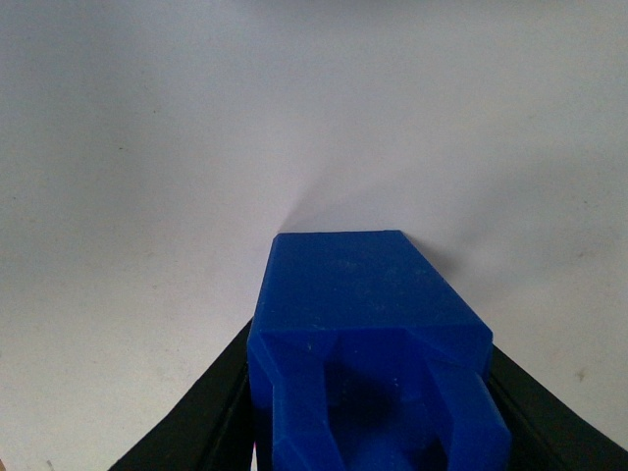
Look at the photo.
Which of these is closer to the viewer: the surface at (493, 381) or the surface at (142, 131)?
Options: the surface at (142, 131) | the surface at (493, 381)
the surface at (493, 381)
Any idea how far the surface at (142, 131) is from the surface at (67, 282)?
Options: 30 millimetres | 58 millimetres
58 millimetres
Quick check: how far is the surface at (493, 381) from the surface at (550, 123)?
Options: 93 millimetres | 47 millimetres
93 millimetres
